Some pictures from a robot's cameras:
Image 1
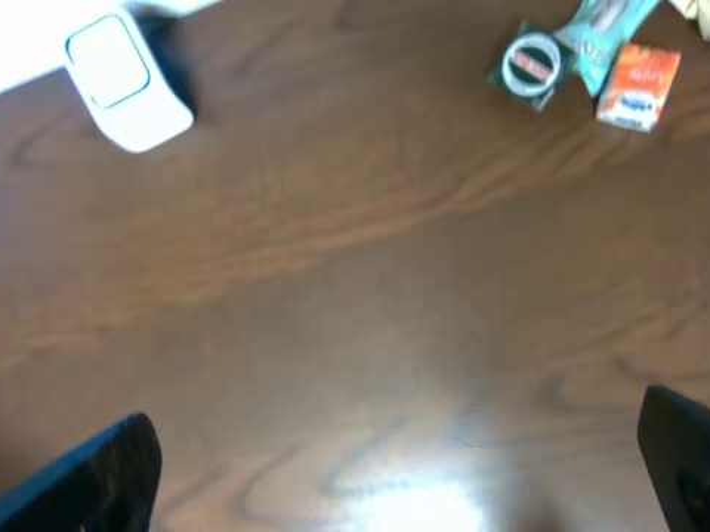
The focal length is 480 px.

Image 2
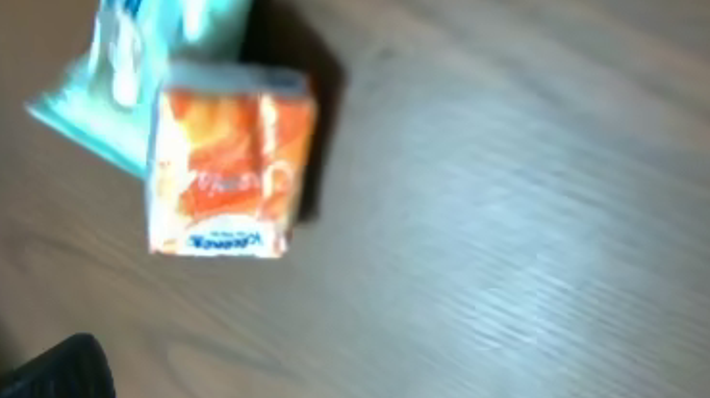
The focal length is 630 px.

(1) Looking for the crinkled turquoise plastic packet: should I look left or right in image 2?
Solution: left
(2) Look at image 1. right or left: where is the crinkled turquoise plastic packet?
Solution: right
